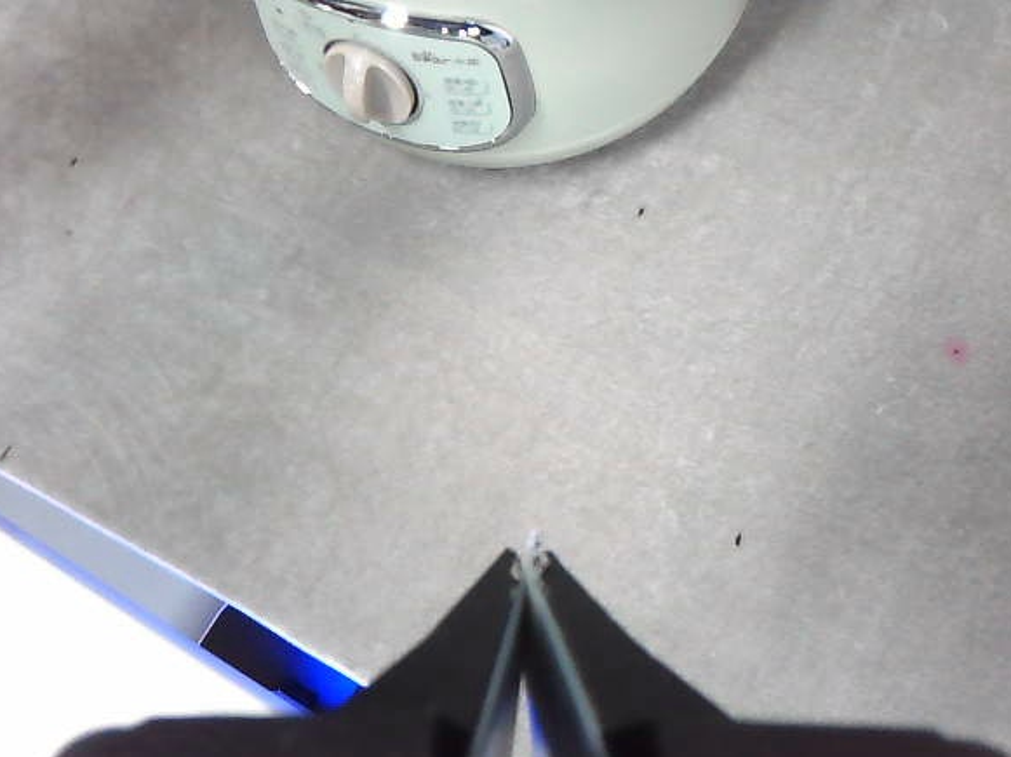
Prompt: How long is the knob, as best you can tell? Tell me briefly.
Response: Around 3.7cm, longest side.

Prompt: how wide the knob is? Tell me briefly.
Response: Close to 2.6cm.

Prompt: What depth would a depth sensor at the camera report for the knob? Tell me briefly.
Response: Roughly 31.1cm.

